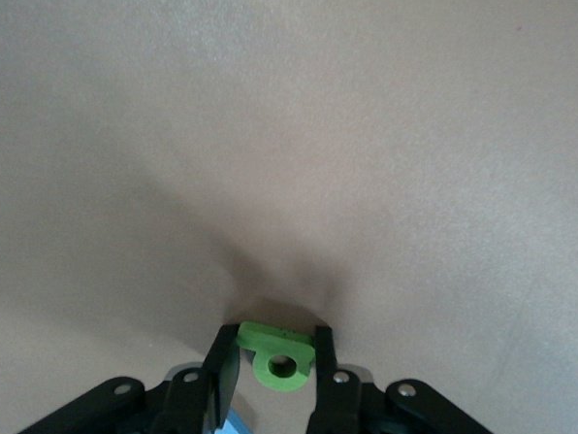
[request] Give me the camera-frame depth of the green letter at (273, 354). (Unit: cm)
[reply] 15 centimetres
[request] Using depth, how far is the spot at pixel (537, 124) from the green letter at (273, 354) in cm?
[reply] 13 centimetres
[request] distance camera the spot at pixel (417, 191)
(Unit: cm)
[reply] 14 centimetres
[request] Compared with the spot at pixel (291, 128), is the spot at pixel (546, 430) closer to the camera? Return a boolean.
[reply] false
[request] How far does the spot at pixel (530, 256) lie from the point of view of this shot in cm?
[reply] 14 centimetres
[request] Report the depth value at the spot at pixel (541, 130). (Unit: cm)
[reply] 13 centimetres
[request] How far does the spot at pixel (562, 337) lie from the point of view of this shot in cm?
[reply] 15 centimetres
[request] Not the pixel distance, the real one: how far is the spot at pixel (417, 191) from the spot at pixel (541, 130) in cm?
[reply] 5 centimetres
